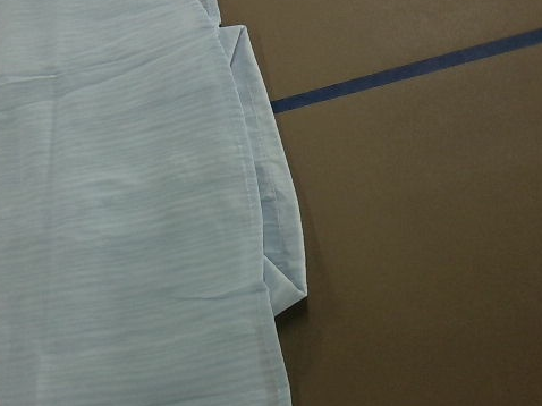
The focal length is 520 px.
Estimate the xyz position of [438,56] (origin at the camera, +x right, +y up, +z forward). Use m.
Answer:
(0.108, 0.095, 0.334)

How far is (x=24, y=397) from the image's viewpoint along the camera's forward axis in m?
0.34

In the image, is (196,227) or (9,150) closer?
(196,227)

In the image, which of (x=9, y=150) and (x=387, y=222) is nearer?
(x=387, y=222)

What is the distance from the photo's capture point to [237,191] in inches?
13.35

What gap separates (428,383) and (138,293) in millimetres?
181

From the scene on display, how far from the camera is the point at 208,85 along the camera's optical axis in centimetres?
37.1

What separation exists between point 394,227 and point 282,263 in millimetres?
70

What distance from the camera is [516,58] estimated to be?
1.050 feet

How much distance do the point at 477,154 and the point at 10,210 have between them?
32.3 cm

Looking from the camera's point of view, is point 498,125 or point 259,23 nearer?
point 498,125

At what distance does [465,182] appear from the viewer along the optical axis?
1.005 feet

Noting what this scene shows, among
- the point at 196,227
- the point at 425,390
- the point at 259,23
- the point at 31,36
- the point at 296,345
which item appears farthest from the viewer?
the point at 31,36

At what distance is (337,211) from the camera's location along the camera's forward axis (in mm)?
322

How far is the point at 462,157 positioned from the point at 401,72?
0.229ft

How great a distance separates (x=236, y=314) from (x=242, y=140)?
0.11 metres

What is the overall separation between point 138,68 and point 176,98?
0.05 meters

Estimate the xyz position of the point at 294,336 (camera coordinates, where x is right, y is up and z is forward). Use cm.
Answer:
(1.4, -7.7, 30.8)

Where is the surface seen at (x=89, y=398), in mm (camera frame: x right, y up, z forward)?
(-111, -119, 326)

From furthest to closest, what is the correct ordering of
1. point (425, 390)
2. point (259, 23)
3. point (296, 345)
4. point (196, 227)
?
point (259, 23) → point (196, 227) → point (296, 345) → point (425, 390)

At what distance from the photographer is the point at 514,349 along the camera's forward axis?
0.28 m

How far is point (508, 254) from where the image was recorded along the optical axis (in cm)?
28.9

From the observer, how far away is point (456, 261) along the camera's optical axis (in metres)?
0.29
